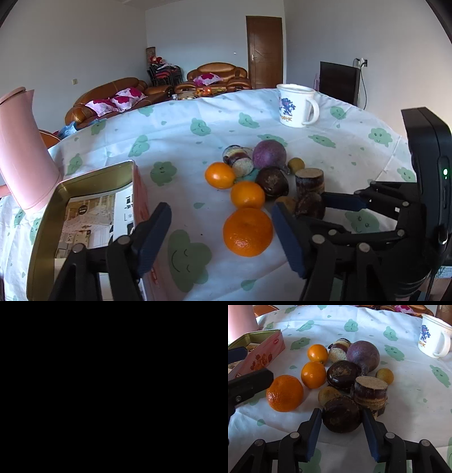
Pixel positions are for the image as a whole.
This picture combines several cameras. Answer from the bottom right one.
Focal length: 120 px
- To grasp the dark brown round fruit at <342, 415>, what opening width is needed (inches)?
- 1.5 in.
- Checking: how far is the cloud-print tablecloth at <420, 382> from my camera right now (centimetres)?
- 18.1 cm.
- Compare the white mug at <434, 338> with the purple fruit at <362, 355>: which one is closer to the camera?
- The purple fruit.
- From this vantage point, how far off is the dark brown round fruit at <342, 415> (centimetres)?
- 10.8 cm.
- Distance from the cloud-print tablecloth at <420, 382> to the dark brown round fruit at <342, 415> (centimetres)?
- 15.7 cm.
